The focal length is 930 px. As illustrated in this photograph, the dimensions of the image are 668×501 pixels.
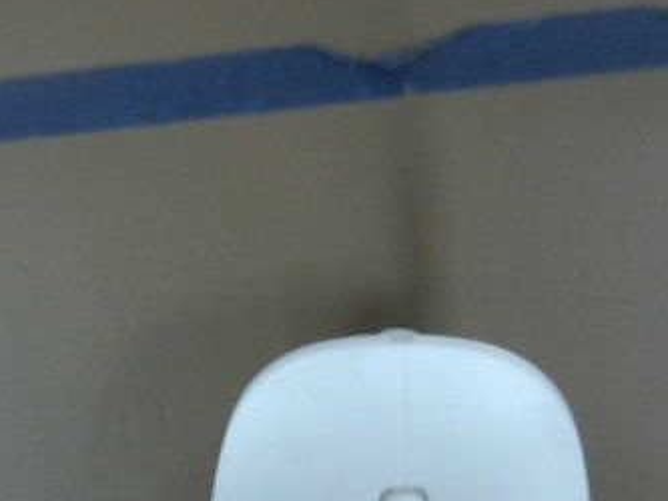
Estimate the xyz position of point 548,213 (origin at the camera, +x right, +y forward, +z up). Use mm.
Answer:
(36, 158, 6)

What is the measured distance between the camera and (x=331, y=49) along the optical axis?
153 millimetres

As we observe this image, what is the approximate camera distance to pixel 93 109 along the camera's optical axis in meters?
0.153

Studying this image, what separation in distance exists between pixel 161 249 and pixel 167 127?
0.020 metres

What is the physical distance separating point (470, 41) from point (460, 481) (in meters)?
0.071

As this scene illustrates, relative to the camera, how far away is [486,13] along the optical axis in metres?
0.152

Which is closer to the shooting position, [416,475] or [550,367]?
[416,475]

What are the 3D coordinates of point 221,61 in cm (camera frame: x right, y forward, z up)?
(-1.8, 15.3, 3.1)

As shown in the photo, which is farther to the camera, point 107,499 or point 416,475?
point 107,499

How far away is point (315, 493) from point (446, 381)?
0.027m

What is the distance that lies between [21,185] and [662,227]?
0.108 meters

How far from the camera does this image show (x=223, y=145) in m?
0.155

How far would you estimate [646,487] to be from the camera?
0.544 ft

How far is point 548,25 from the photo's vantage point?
15.3 centimetres

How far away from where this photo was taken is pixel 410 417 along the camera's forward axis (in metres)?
0.142

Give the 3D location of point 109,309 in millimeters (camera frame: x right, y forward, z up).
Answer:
(-39, 159, -10)

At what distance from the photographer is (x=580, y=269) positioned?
159mm

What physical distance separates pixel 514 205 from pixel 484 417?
37 millimetres

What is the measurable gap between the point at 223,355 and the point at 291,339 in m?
0.012

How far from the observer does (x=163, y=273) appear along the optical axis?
15.8cm
